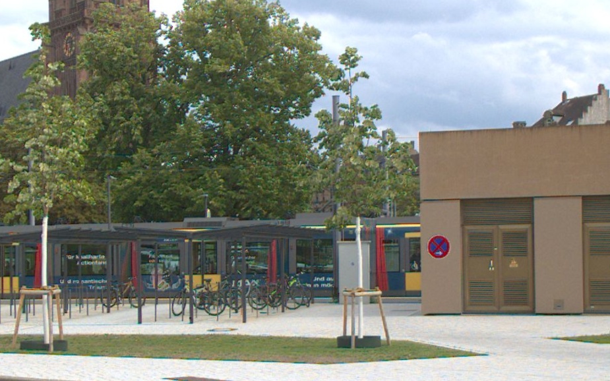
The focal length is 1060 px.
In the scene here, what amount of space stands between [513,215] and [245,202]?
47502 millimetres

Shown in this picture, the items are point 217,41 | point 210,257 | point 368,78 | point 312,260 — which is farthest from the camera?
point 217,41

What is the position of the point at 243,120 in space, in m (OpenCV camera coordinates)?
(-4.16, -4.52, 72.41)

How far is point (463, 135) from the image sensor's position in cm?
2775

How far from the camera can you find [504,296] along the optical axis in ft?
90.8

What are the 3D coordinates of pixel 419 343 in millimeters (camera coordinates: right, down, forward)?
(2289, 2919, 21403)

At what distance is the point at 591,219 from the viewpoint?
89.6 ft

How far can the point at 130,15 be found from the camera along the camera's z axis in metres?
80.0

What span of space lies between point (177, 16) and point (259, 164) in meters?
14.9

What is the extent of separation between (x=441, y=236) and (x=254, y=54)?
165 feet

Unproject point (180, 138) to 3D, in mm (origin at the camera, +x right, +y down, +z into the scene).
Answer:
(-8435, -3326, 72031)

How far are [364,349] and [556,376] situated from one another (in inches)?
266

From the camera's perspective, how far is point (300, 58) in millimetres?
73135

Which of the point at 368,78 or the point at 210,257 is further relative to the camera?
the point at 210,257

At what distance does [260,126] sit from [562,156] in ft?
161

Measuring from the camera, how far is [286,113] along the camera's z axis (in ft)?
249

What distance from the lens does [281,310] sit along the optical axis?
33.1m

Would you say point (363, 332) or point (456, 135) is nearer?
point (363, 332)

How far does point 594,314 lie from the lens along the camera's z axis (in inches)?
1031

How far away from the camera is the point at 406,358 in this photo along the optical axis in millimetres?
16692

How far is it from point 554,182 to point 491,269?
2654 millimetres

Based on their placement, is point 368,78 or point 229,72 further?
point 229,72

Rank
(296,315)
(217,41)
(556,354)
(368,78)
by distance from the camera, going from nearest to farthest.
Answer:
(556,354) → (368,78) → (296,315) → (217,41)
